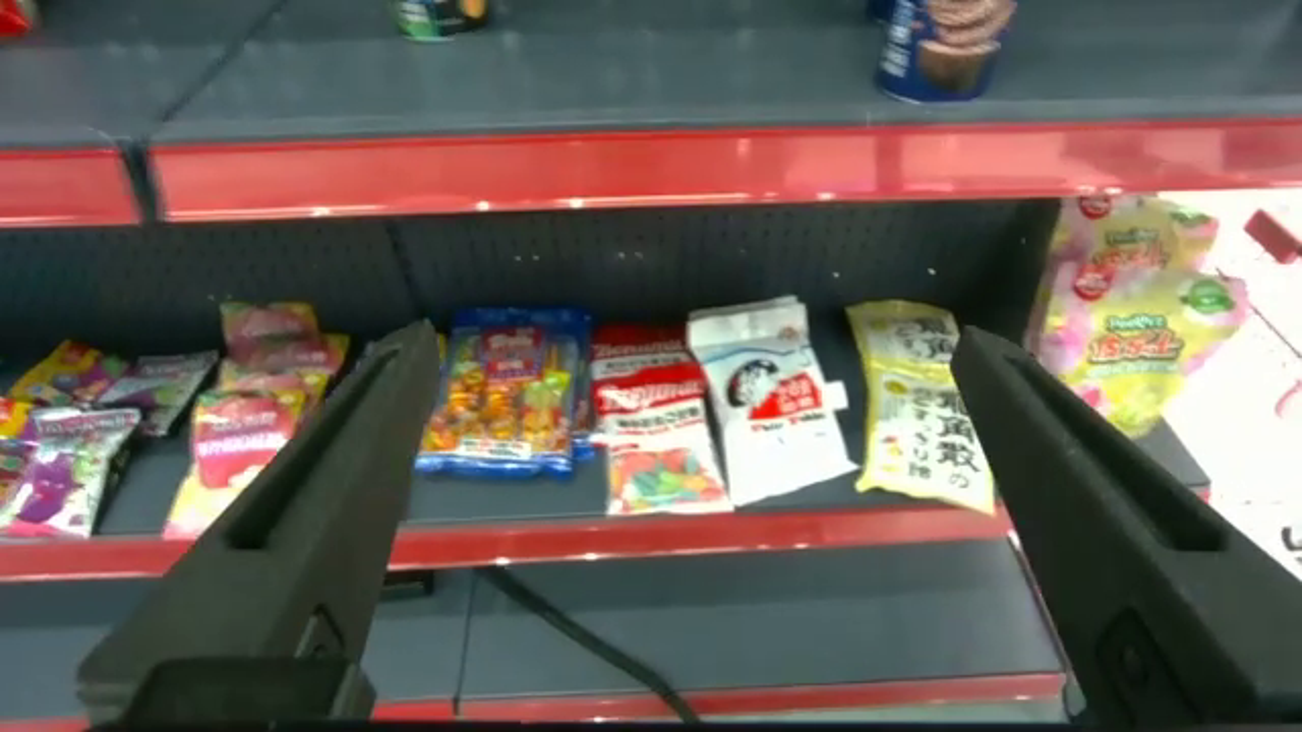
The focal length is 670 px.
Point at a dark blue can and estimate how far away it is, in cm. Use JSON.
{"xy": [947, 33], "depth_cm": 35.0}
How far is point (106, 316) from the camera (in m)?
0.819
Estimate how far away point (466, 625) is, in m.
0.978
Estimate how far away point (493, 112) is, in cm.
37.2
